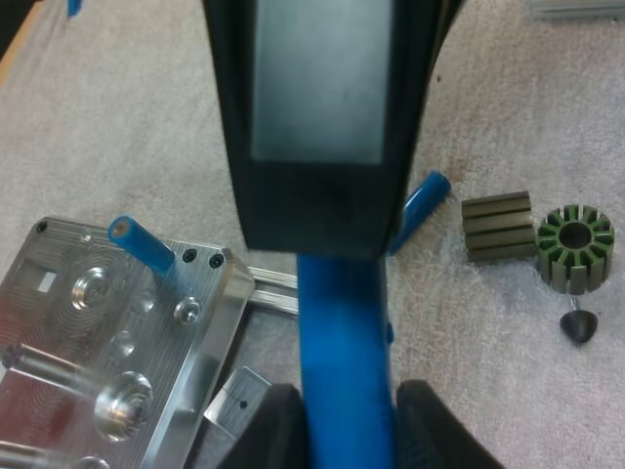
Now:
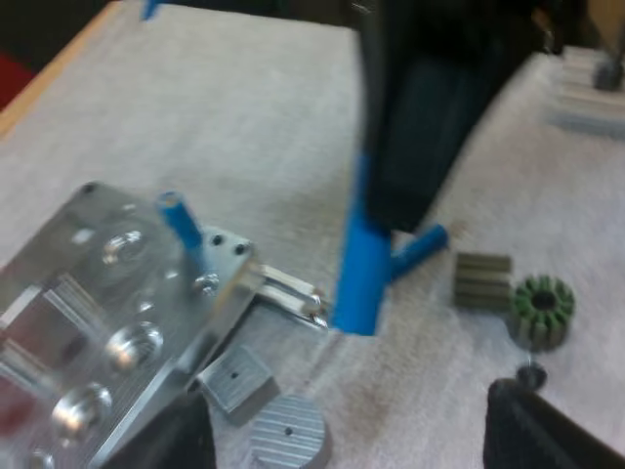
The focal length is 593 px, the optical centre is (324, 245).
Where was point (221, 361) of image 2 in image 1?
[226, 389]
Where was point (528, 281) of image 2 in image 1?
[551, 217]
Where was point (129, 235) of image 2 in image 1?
[92, 273]
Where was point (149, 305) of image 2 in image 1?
[132, 347]
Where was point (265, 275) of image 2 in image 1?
[253, 278]
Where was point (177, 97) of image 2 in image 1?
[119, 94]
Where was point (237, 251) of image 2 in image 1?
[213, 263]
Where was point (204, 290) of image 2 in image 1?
[186, 318]
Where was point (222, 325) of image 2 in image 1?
[217, 347]
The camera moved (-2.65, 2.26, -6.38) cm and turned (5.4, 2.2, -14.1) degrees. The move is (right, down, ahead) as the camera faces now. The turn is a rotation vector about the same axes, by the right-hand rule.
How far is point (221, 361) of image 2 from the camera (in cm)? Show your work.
Same point in image 1: (226, 389)
Lens distortion: small
Without the rotation = (226, 389) rotated by (-5.4, -2.2, 14.1) degrees = (159, 418)
Shift in x = 159 - 221 = -62 px
Pixels from centre = 159 - 324 = -165 px
Depth = (focal length · move right - pixels from centre · move ahead) / shift = (593 · (-2.65) - (-165) · (-6.38)) / (-62) = (-1571.45 - 1052.7) / (-62) = -2624.15 / (-62) = 42.3 cm
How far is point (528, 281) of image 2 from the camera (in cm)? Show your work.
Same point in image 1: (551, 217)
Lens distortion: small
Without the rotation = (551, 217) rotated by (-5.4, -2.2, 14.1) degrees = (520, 325)
Shift in y = 325 - 281 = 44 px
Pixels from centre = 325 - 245 = 80 px
Depth = (focal length · move down - pixels from centre · move ahead) / shift = (593 · 2.26 - 80 · (-6.38)) / 44 = (1340.18 - (-510.4)) / 44 = 1850.58 / 44 = 42.1 cm
